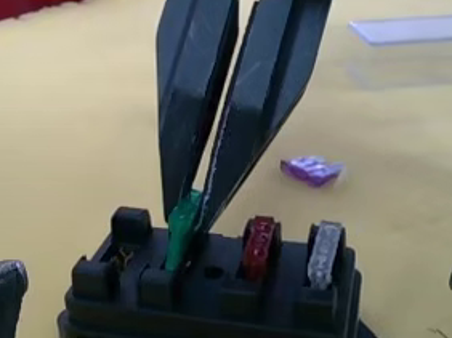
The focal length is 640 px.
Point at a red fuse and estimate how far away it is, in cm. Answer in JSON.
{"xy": [263, 225], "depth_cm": 14.5}
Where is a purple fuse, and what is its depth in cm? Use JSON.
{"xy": [313, 169], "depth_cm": 24.1}
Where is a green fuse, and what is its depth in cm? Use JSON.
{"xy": [185, 215], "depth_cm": 14.7}
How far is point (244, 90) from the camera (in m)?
0.135
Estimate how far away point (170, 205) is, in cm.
14.8
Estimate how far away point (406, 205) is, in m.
0.224
